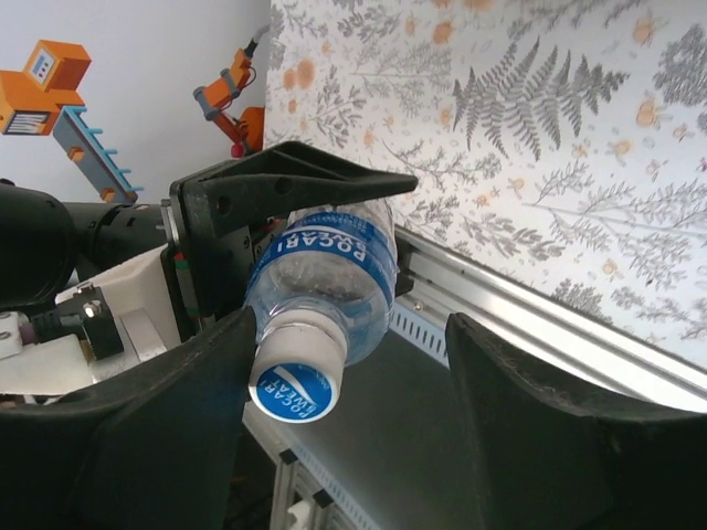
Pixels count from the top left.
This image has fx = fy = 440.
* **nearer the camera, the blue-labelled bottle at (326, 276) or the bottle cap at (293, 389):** bottle cap
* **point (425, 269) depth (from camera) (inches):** 19.9
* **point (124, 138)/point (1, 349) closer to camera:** point (1, 349)
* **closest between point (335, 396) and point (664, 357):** point (335, 396)
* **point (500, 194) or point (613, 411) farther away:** point (500, 194)
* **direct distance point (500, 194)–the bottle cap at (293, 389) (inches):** 13.4
